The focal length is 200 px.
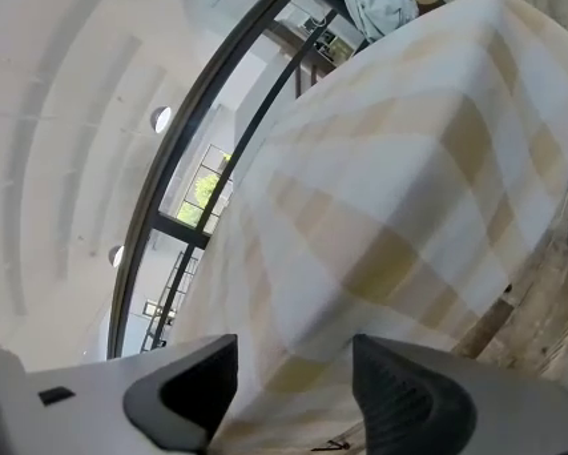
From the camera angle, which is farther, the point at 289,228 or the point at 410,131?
the point at 289,228

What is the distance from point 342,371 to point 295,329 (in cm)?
4.9

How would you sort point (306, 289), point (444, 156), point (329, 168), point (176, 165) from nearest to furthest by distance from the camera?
1. point (444, 156)
2. point (306, 289)
3. point (329, 168)
4. point (176, 165)

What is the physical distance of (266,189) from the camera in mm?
225

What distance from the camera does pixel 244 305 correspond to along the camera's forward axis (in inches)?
5.48

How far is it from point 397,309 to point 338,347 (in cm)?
3.8

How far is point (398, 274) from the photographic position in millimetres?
80

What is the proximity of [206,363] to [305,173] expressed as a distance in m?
0.13

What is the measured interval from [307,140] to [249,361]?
18.4 cm

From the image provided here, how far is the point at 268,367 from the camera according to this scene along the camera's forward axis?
9.3cm

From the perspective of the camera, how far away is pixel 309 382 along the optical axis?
0.295 feet

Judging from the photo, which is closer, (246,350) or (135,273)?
(246,350)

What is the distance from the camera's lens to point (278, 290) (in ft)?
0.37

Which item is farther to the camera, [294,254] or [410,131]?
[294,254]

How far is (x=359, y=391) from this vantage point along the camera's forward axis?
74mm

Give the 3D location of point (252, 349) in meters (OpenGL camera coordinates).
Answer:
(-0.021, -0.077, -0.115)

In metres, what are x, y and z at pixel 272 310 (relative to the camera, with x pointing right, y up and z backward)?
(-0.007, -0.049, -0.112)

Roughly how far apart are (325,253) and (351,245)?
14 mm

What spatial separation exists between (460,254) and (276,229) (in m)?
0.12

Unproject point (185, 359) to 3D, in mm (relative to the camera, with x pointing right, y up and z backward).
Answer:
(-35, -46, -59)

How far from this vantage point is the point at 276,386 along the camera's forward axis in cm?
8.9

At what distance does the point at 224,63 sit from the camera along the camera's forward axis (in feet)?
1.70

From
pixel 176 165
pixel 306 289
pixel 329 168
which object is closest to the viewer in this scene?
pixel 306 289
